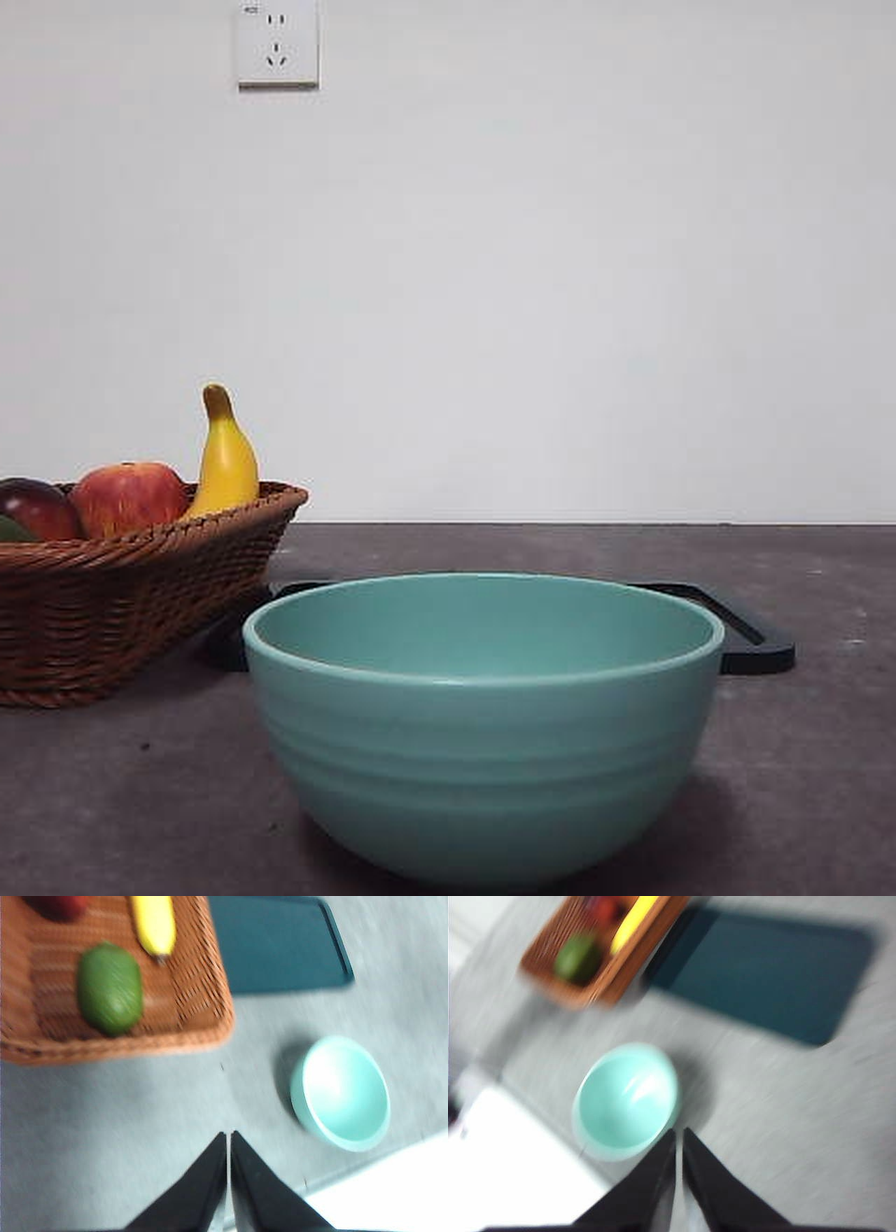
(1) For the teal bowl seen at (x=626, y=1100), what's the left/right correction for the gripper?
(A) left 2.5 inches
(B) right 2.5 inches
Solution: A
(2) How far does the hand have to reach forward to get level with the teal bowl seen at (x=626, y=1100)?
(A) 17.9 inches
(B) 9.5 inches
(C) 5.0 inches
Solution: B
